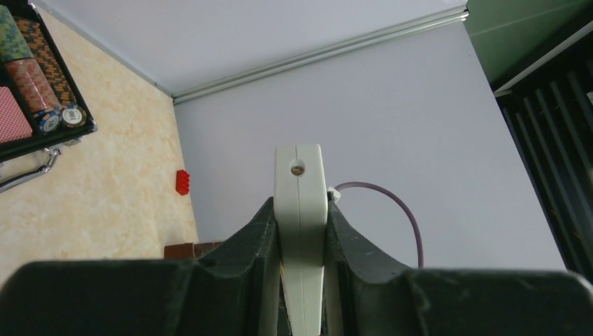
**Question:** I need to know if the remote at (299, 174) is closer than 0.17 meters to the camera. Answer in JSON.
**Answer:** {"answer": true}

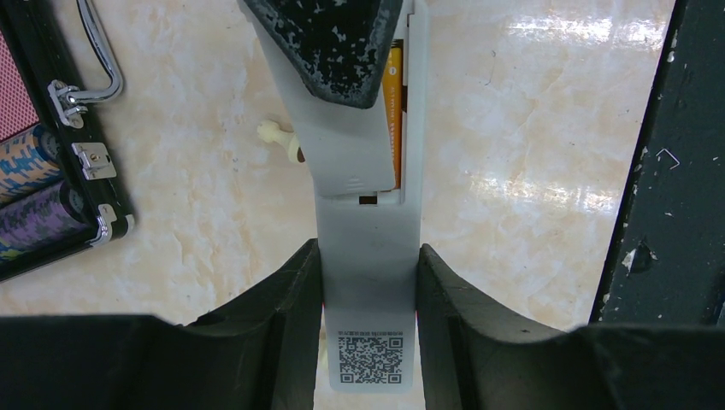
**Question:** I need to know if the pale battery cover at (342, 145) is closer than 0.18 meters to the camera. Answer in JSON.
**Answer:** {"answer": true}

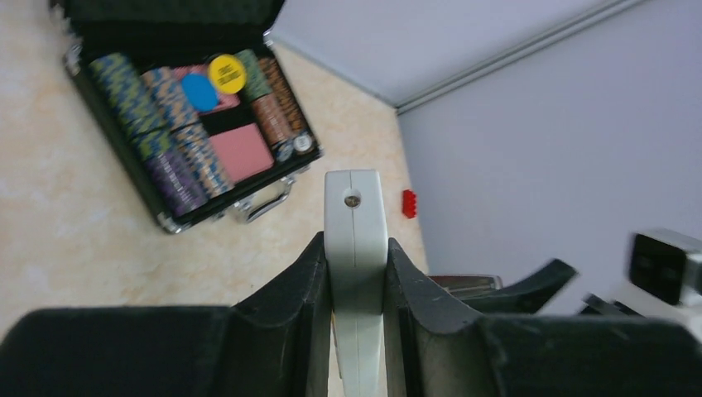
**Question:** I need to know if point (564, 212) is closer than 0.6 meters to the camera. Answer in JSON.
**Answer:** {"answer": false}

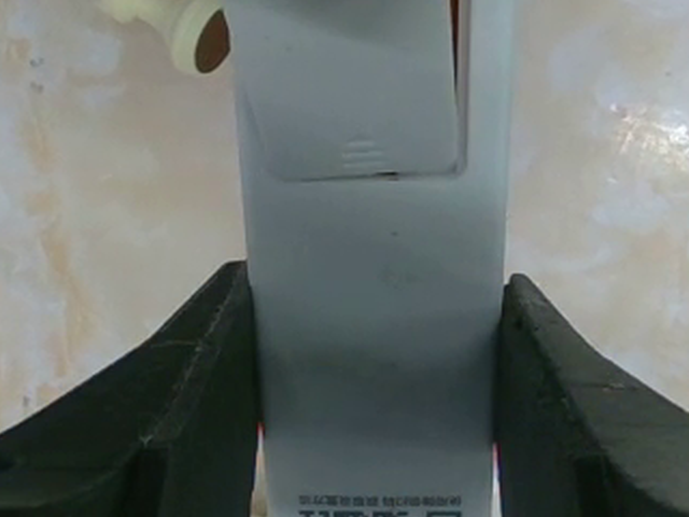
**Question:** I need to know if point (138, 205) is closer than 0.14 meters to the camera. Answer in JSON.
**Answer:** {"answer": false}

